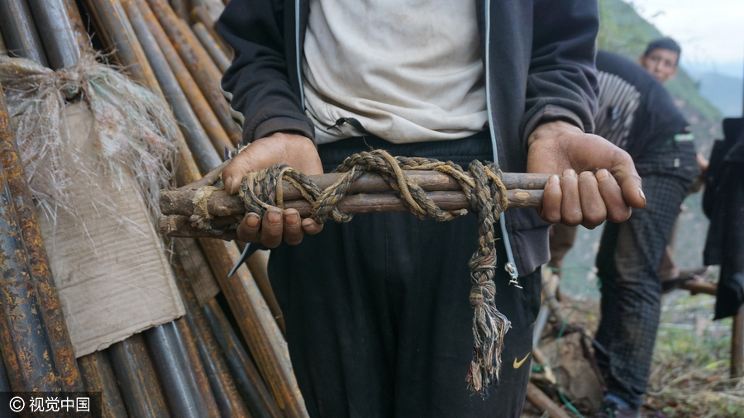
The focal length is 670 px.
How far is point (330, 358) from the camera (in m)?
0.851
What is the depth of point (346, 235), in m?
0.821
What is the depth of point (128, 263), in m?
1.019
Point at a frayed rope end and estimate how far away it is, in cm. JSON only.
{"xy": [486, 339], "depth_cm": 73.0}
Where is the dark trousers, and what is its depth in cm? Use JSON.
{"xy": [641, 270], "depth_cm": 180.4}
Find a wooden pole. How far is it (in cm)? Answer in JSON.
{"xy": [358, 187], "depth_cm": 76.4}
